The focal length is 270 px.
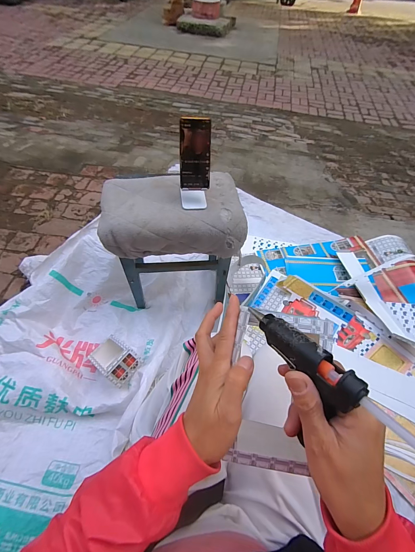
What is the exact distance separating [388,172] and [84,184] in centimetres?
181.5

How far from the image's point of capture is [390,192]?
1545mm

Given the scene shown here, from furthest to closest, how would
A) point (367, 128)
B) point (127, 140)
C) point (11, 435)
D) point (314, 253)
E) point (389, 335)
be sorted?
1. point (367, 128)
2. point (127, 140)
3. point (314, 253)
4. point (389, 335)
5. point (11, 435)

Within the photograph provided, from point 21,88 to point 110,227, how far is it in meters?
2.286

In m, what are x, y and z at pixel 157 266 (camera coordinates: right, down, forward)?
(-0.162, -0.030, 0.875)

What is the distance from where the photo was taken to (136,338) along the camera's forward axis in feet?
3.135

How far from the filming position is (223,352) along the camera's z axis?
281 millimetres

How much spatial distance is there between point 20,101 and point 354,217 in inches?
91.12

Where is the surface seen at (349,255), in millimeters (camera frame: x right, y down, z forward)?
(600, -86, 1147)

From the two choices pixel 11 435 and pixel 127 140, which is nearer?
pixel 11 435

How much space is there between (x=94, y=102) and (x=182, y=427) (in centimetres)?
251.9

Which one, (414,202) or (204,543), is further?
(414,202)

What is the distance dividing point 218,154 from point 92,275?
3.748ft

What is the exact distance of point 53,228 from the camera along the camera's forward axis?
122.5 centimetres

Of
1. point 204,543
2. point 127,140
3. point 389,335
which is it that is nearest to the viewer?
point 204,543

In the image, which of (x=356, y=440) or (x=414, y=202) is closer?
(x=356, y=440)

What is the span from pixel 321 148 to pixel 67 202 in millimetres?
1759

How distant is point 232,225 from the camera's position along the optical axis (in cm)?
70.6

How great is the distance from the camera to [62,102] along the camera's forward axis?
6.617 feet

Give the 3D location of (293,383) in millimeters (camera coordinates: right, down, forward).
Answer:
(70, 88, 221)

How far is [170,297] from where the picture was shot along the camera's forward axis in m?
1.048

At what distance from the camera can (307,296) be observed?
3.370 feet

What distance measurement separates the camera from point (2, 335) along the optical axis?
863mm
